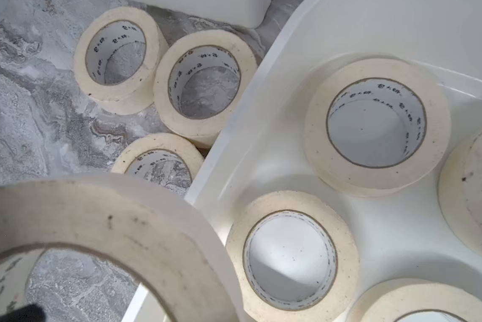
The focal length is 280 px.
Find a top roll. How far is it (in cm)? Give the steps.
Pixel: (124, 25)
Edge pixels: (104, 109), (132, 7)
Size in pixels = sqrt((132 - 104)^2 + (109 - 7)^2) = 106 px
Real size: about 12.2 cm
Distance = focal length * real size / size in pixels = 280 * 12.2 / 106 = 32.2 cm
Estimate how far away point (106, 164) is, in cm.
34.5
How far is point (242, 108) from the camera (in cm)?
23.3
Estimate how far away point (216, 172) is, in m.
0.238
